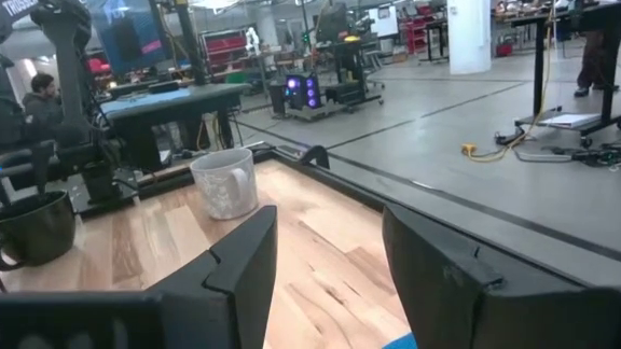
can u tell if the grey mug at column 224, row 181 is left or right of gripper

Left.

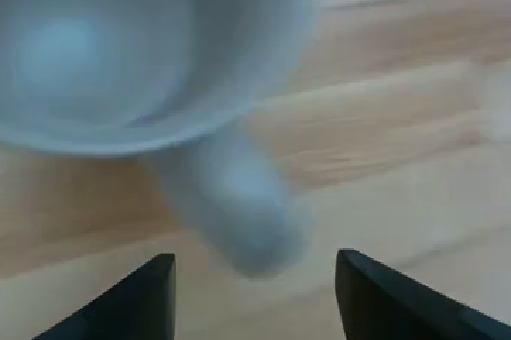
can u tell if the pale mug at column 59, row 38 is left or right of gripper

Left.

